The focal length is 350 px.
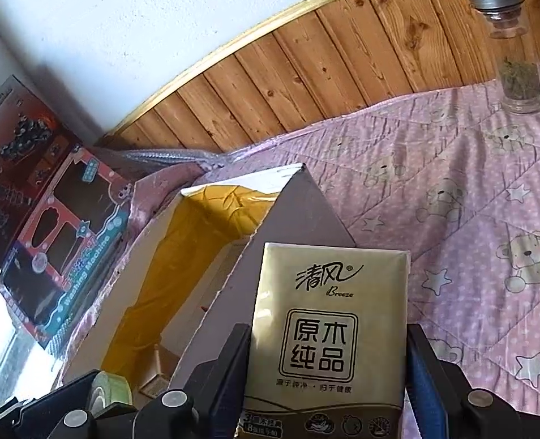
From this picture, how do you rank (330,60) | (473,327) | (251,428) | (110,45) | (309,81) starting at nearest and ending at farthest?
1. (251,428)
2. (473,327)
3. (330,60)
4. (309,81)
5. (110,45)

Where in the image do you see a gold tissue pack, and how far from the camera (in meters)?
[327,288], 0.113 meters

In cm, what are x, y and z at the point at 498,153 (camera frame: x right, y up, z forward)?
(26.5, 8.3, 34.2)

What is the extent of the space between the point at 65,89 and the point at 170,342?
0.816 meters

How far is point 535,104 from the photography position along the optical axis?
13.49 inches

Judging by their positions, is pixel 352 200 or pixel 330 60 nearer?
pixel 352 200

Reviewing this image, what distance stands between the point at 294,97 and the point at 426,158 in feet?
1.076

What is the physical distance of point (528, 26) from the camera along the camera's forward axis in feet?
0.943

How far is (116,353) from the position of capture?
391 millimetres

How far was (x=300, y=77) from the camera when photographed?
61.7cm

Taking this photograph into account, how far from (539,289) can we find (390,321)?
0.693 ft

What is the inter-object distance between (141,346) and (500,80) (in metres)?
0.600

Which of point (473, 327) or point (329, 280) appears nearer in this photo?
point (329, 280)

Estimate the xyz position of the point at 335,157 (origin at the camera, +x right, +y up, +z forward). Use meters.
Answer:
(0.103, 0.099, 0.542)

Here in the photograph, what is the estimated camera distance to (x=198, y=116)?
76.7 centimetres

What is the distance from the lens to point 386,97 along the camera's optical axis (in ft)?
1.910

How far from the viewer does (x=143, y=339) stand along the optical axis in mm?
419

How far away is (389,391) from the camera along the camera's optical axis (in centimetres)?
9.1
